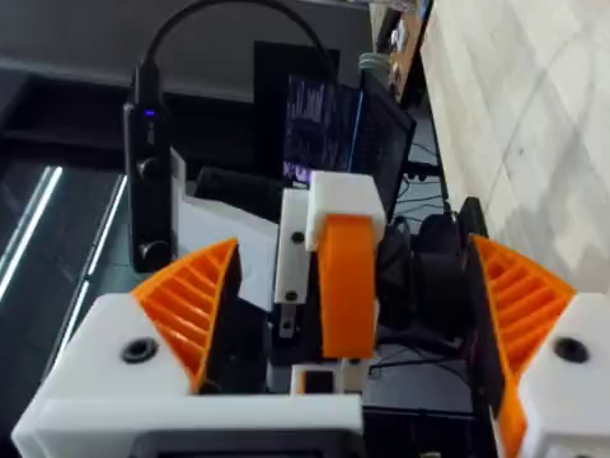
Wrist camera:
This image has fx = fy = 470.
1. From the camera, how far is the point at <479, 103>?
19.6 inches
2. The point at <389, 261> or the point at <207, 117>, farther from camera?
the point at <207, 117>
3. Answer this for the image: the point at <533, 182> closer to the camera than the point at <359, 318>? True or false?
false
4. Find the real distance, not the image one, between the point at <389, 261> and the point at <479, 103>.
10.5 inches
